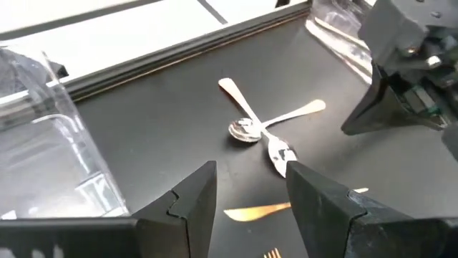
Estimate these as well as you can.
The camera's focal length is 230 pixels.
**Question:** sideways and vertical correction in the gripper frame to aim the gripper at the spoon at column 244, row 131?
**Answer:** Right by 0.8 centimeters and down by 5.7 centimeters

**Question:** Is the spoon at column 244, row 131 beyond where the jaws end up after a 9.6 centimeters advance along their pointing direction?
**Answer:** Yes

